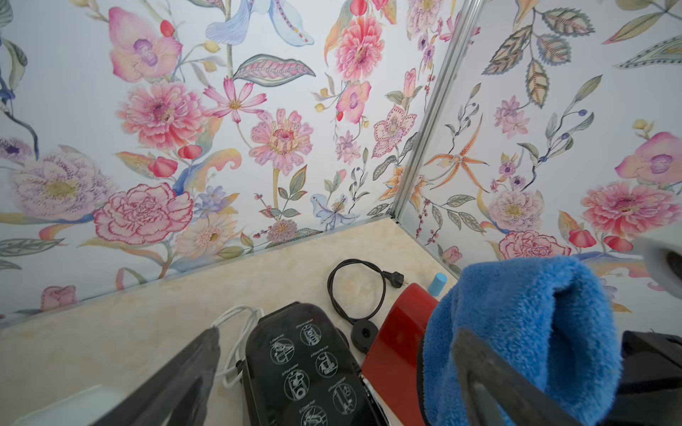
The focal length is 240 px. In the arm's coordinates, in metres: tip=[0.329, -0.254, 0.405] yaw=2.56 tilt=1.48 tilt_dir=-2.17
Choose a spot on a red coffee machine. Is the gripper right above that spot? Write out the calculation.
Red coffee machine: pixel (398, 332)
Spot straight below the gripper: below the image
Error right in the image ≈ 0.145 m
Error up in the image ≈ 0.167 m
Image right, in the arm's axes = (cos(yaw), sin(yaw)) = (cos(2.56), sin(2.56)) = (-0.836, 0.549)
Image up, in the arm's axes = (-sin(yaw), cos(yaw)) = (-0.549, -0.836)
Move = error right * image right + error up * image up = 0.145 * (-0.836, 0.549) + 0.167 * (-0.549, -0.836) = (-0.213, -0.060) m
Goal = tip + move = (0.329, -0.254) + (-0.213, -0.060) = (0.116, -0.314) m
Distance to move = sqrt((-0.213)^2 + (-0.060)^2) = 0.221 m
Lined up (within 0.02 m)? 0.221 >= 0.02, so no
